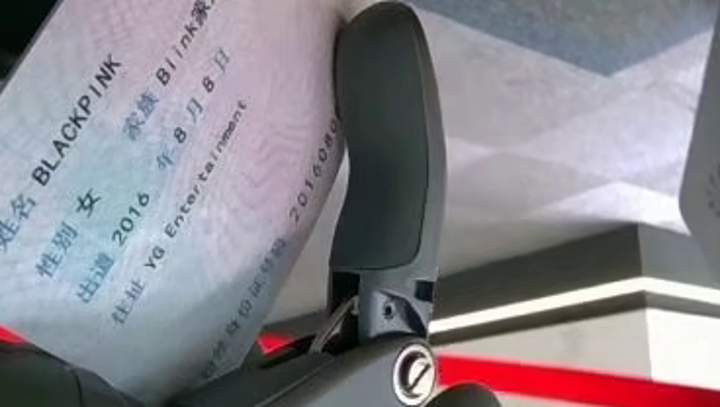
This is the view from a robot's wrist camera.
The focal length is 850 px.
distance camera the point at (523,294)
Around 3.78 metres
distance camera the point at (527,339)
Around 3.69 metres
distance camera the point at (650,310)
Around 3.25 metres
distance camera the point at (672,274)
Around 3.40 metres
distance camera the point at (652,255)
Around 3.37 metres
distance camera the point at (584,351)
Around 3.42 metres
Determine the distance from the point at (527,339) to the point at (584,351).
Around 0.32 metres
